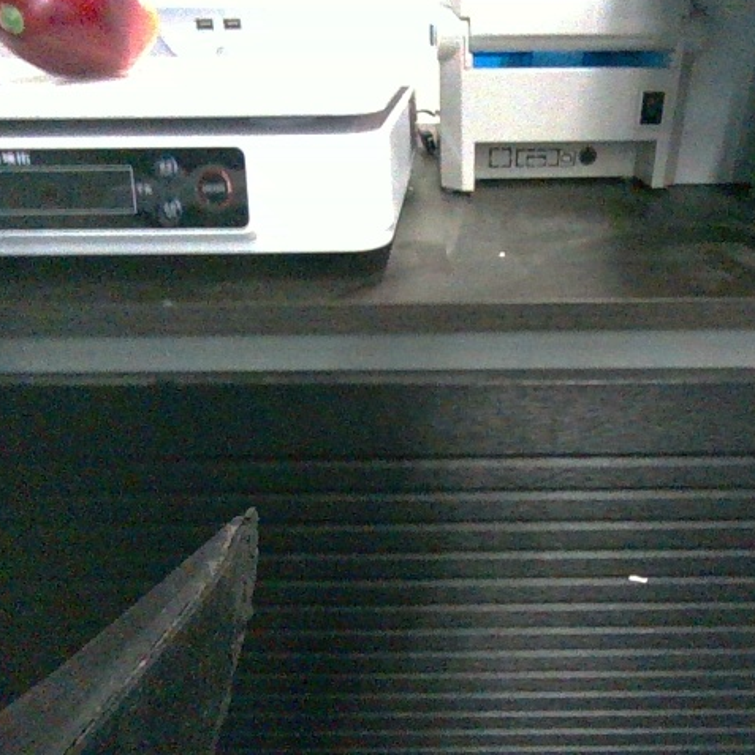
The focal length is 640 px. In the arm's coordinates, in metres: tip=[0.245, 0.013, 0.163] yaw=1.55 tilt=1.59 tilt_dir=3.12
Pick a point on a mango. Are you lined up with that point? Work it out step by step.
Mango: at (68, 30)
Spot straight below the gripper: (495, 709)
Gap right in the image ~ -0.197 m
Gap up in the image ~ 0.269 m
Image right, in the arm's axes = (cos(yaw), sin(yaw)) = (cos(1.55), sin(1.55)) = (0.021, 1.000)
Image up, in the arm's axes = (-sin(yaw), cos(yaw)) = (-1.000, 0.021)
Move = gap right * image right + gap up * image up = -0.197 * (0.021, 1.000) + 0.269 * (-1.000, 0.021) = (-0.273, -0.191) m
Target = tip + move = (0.245, 0.013) + (-0.273, -0.191) = (-0.028, -0.178) m
Length of the move = sqrt((-0.273)**2 + (-0.191)**2) = 0.333 m
Lined up (within 0.02 m)? 0.333 >= 0.02, so no
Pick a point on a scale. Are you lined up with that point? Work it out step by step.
Scale: at (173, 138)
Spot straight below the gripper: (495, 709)
Gap right in the image ~ -0.135 m
Gap up in the image ~ 0.217 m
Image right, in the arm's axes = (cos(yaw), sin(yaw)) = (cos(1.55), sin(1.55)) = (0.021, 1.000)
Image up, in the arm's axes = (-sin(yaw), cos(yaw)) = (-1.000, 0.021)
Move = gap right * image right + gap up * image up = -0.135 * (0.021, 1.000) + 0.217 * (-1.000, 0.021) = (-0.220, -0.130) m
Target = tip + move = (0.245, 0.013) + (-0.220, -0.130) = (0.025, -0.117) m
Length of the move = sqrt((-0.220)**2 + (-0.130)**2) = 0.256 m
Lined up (within 0.02 m)? 0.256 >= 0.02, so no
